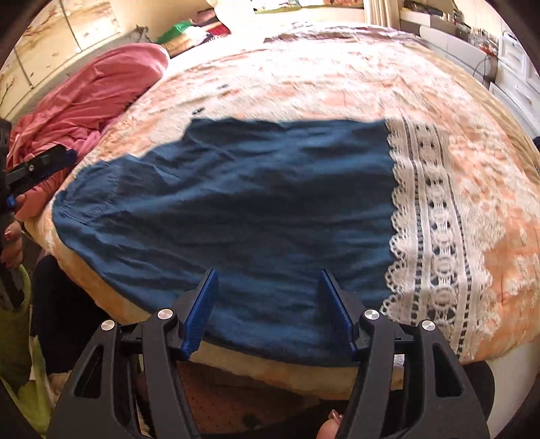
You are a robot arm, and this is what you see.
* **camera-to-spot at [112, 251] distance:** 16.4 cm.
* **deeper of the spot at [333, 133] and the spot at [198, 125]:** The spot at [198, 125].
* **which nearer the spot at [270, 380] or the spot at [187, 202]:** The spot at [270, 380].
* **the spot at [371, 128] or the spot at [243, 364] farther away:** The spot at [371, 128].
* **line length the spot at [333, 133] to the spot at [371, 128]:** 3.5 cm.
* **range the spot at [243, 364] to the spot at [270, 380]:** 2.4 cm.
